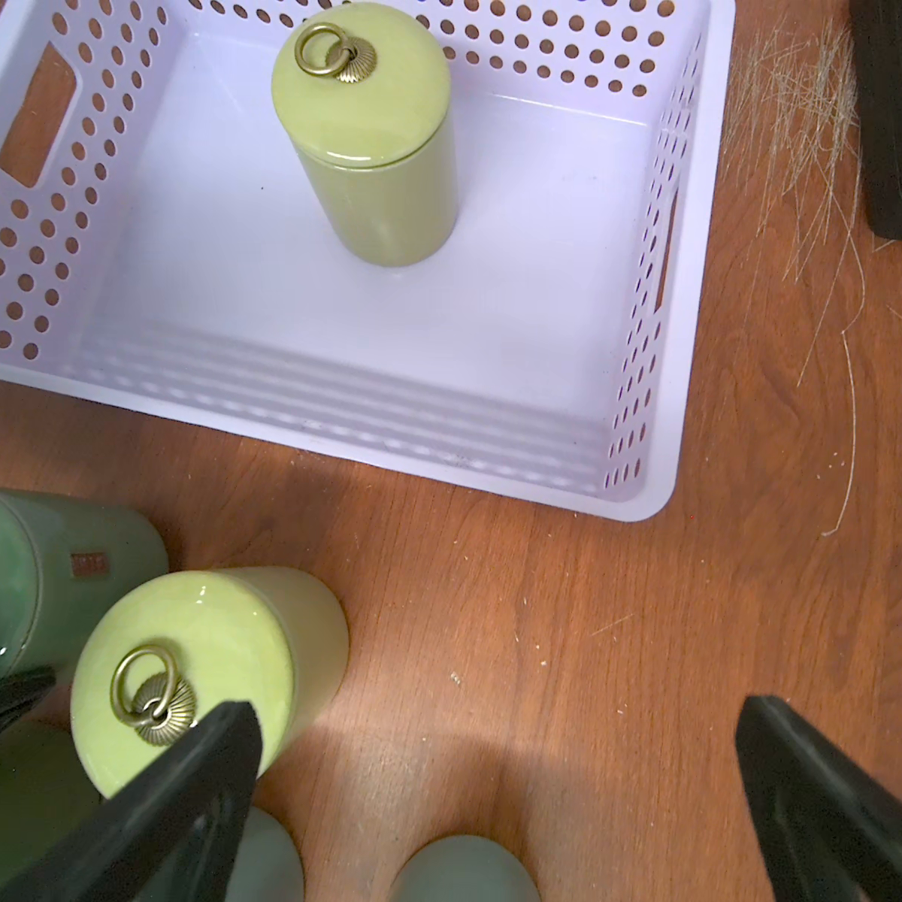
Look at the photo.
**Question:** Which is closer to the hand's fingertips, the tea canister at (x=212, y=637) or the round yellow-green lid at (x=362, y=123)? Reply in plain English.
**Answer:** For the tea canister at (x=212, y=637) versus the round yellow-green lid at (x=362, y=123), the item nearer the tool tip is the tea canister.

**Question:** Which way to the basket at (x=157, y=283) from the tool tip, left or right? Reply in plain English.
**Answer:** From the hand's current position, the basket is to the left.

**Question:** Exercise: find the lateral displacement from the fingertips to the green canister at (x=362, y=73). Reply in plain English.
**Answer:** The side offset from the fingertips to the green canister at (x=362, y=73) works out to 63 mm to the left.

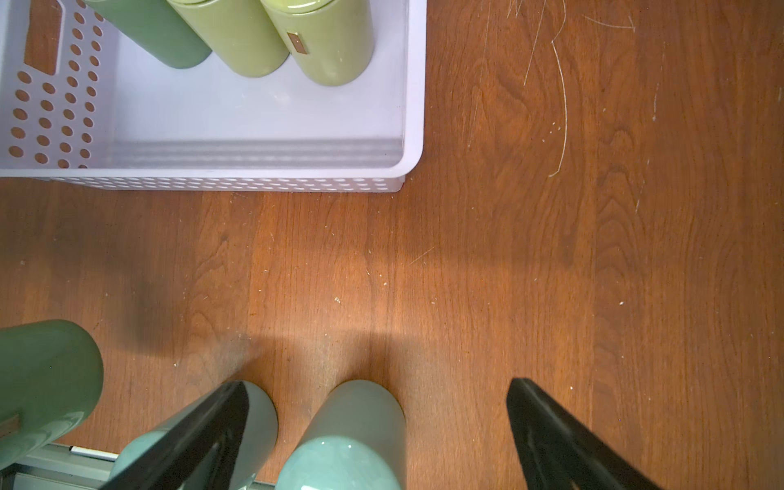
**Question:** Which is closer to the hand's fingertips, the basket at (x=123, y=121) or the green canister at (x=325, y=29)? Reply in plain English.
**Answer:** For the basket versus the green canister at (x=325, y=29), the item nearer the tool tip is the green canister.

